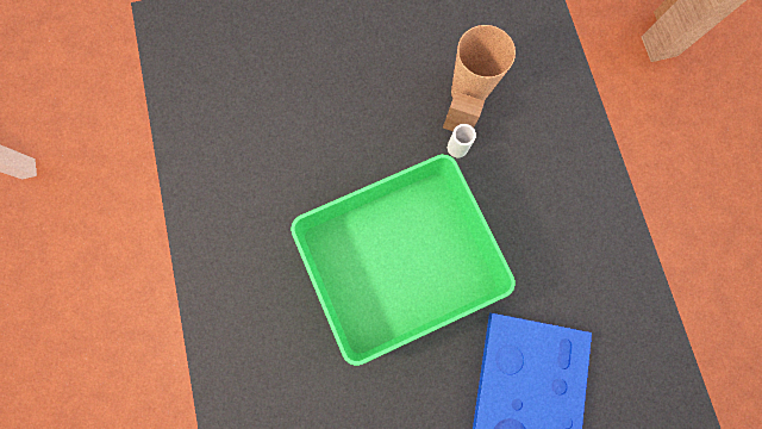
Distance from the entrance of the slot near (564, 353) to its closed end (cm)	0.6 centimetres
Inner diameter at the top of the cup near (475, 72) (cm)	8.1 centimetres
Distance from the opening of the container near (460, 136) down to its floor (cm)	5.3 centimetres
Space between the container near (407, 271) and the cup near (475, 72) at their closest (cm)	11.7 centimetres
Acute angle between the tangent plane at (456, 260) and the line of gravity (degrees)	90 deg
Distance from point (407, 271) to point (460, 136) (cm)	24.1 centimetres
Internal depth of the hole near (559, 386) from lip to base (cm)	0.6 centimetres
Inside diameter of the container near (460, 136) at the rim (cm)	2.9 centimetres
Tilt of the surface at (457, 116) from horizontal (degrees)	89 deg
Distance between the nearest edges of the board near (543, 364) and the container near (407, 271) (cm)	2.2 centimetres
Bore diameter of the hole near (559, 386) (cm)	2.4 centimetres
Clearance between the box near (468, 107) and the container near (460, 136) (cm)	0.7 centimetres
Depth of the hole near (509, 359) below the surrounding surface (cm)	0.4 centimetres
